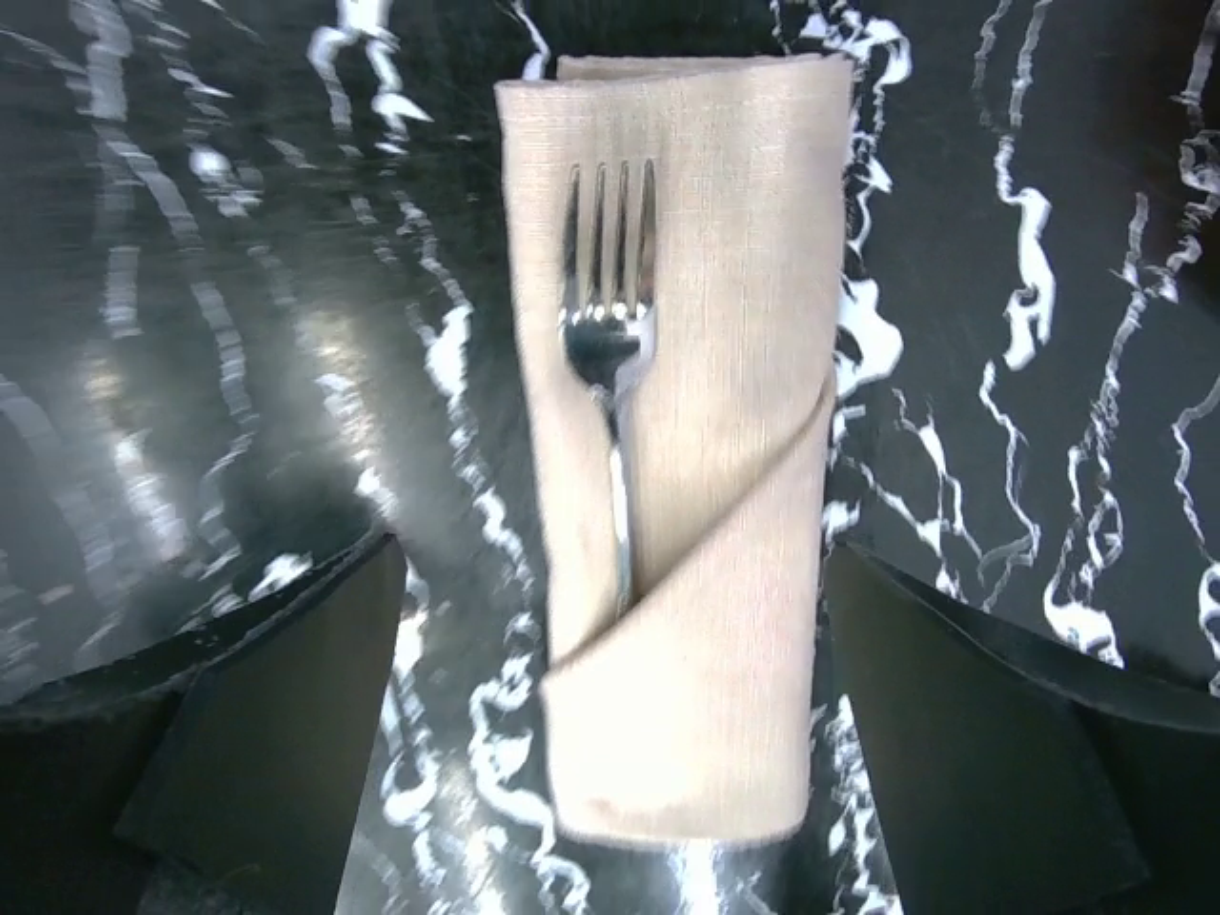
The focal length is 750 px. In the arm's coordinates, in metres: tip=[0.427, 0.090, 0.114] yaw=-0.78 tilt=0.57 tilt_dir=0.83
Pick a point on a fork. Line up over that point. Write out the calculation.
Fork: at (607, 319)
Where the gripper would land: (618, 454)
Offset right in the picture ~ -0.003 m
Offset up in the picture ~ 0.039 m
Picture right, in the arm's axes = (cos(yaw), sin(yaw)) = (cos(-0.78), sin(-0.78)) = (0.711, -0.703)
Picture up, in the arm's axes = (-sin(yaw), cos(yaw)) = (0.703, 0.711)
Move = offset right * picture right + offset up * picture up = -0.003 * (0.711, -0.703) + 0.039 * (0.703, 0.711) = (0.025, 0.030) m
New position = tip + move = (0.427, 0.090) + (0.025, 0.030) = (0.452, 0.120) m
Distance to move = sqrt(0.025**2 + 0.030**2) = 0.039 m
Lined up to begin with (within 0.02 m)? 0.039 >= 0.02, so no
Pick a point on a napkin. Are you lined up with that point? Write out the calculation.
Napkin: at (675, 704)
Where the gripper would land: (618, 454)
Offset right in the picture ~ 0.018 m
Offset up in the picture ~ -0.086 m
Picture right, in the arm's axes = (cos(yaw), sin(yaw)) = (cos(-0.78), sin(-0.78)) = (0.711, -0.703)
Picture up, in the arm's axes = (-sin(yaw), cos(yaw)) = (0.703, 0.711)
Move = offset right * picture right + offset up * picture up = 0.018 * (0.711, -0.703) + (-0.086) * (0.703, 0.711) = (-0.048, -0.074) m
New position = tip + move = (0.427, 0.090) + (-0.048, -0.074) = (0.379, 0.016) m
Distance to move = sqrt((-0.048)**2 + (-0.074)**2) = 0.088 m
Lined up (within 0.02 m)? 0.088 >= 0.02, so no
